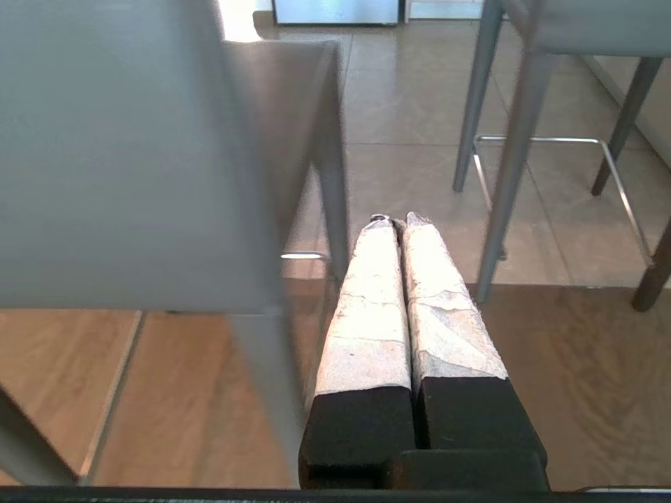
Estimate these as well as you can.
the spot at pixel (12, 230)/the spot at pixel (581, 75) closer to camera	the spot at pixel (12, 230)
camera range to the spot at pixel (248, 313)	32.4 centimeters
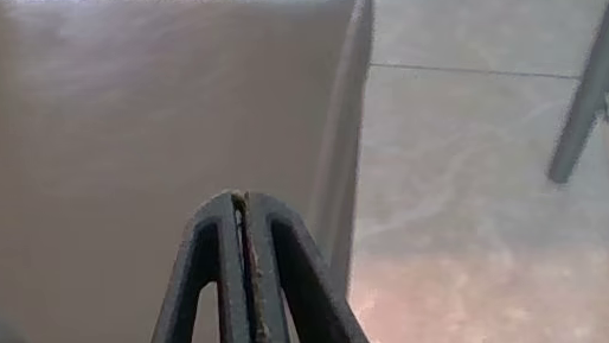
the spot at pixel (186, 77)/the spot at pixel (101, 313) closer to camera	the spot at pixel (101, 313)
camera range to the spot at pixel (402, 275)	107.2 centimeters
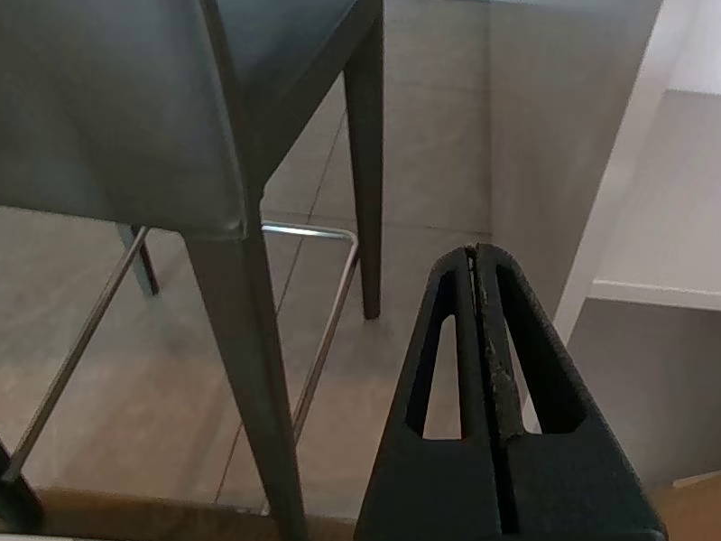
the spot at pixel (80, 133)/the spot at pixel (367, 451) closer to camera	the spot at pixel (80, 133)
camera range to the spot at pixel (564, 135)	49.3 centimeters
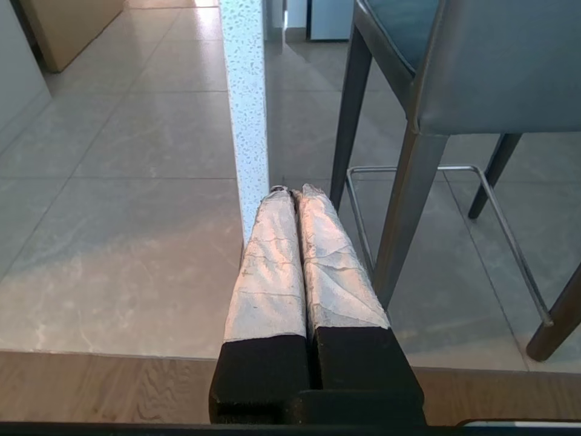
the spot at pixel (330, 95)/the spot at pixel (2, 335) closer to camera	the spot at pixel (2, 335)
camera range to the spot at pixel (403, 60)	53.0 centimeters
